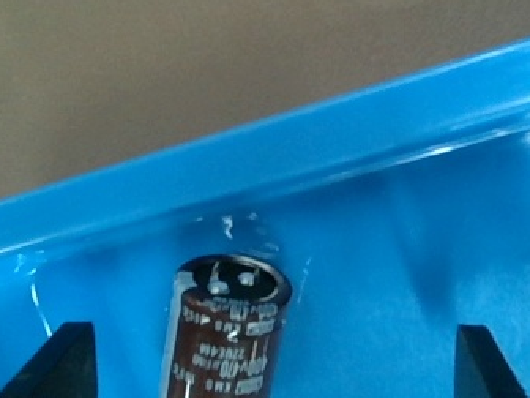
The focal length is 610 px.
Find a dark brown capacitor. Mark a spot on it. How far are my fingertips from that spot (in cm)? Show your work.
Where the fingertips would meet: pixel (275, 358), depth ≈ 16.4 cm
Dark brown capacitor: pixel (231, 297), depth ≈ 14.6 cm
Ahead = object depth − fingertip depth = 14.6 − 16.4 = -1.8 cm
Right of the fingertips ≈ -0.9 cm
Down from the fingertips ≈ -2.2 cm
Distance = √(ahead² + right² + down²) = √((-1.8)² + (-0.9)² + (-2.2)²) = 3.0 cm
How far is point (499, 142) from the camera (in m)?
0.150
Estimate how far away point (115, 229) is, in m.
0.143
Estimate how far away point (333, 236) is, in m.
0.163
